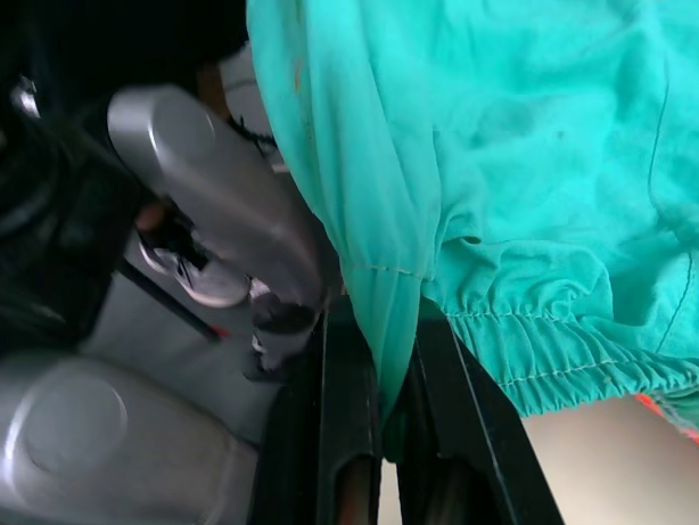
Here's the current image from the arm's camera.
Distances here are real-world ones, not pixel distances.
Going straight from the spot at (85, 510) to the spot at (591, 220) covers 301 mm.
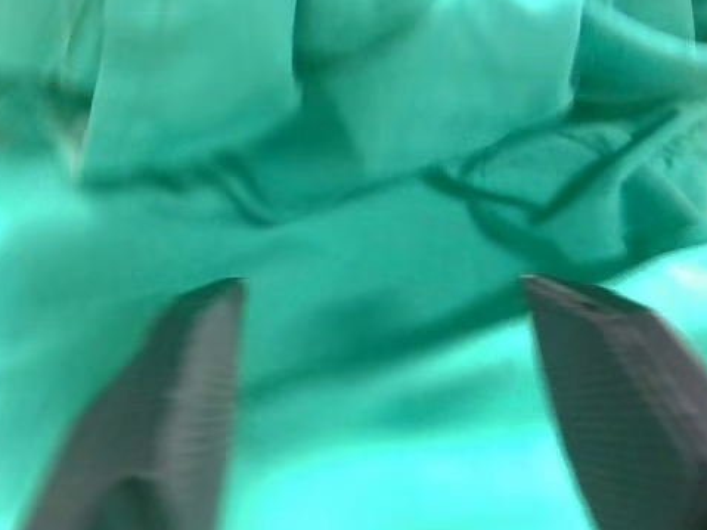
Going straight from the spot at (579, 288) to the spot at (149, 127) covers 83 mm.
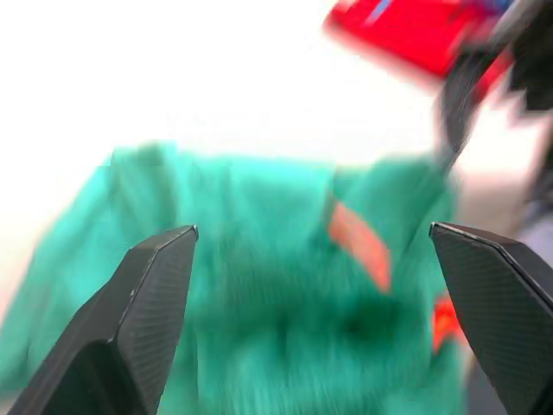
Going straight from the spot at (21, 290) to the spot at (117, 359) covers 155 mm.
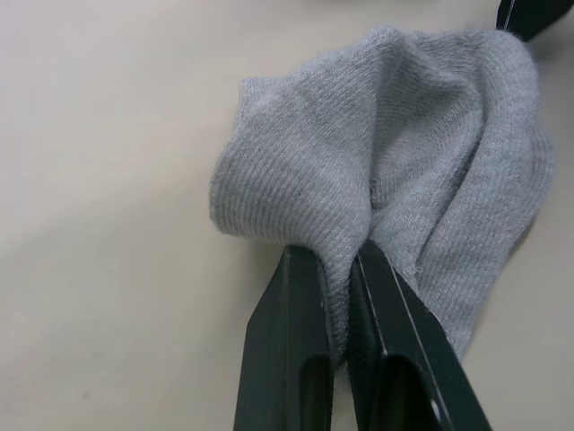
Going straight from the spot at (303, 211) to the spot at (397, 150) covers 50 mm.
